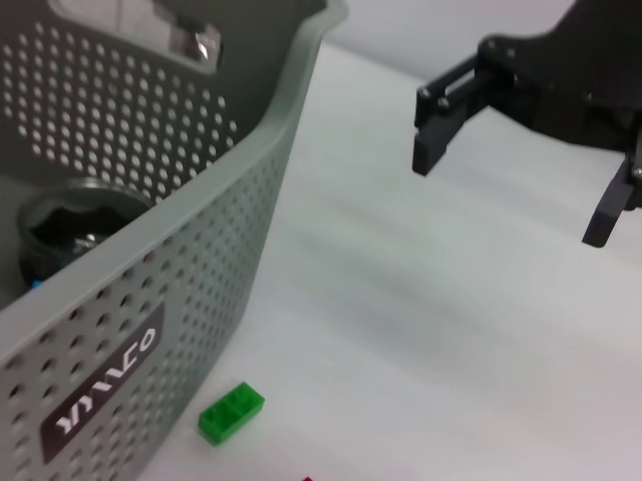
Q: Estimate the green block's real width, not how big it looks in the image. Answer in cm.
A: 1.8 centimeters
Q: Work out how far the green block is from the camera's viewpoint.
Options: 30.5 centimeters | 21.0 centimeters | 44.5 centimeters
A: 30.5 centimeters
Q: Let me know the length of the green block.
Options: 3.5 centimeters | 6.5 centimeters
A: 3.5 centimeters
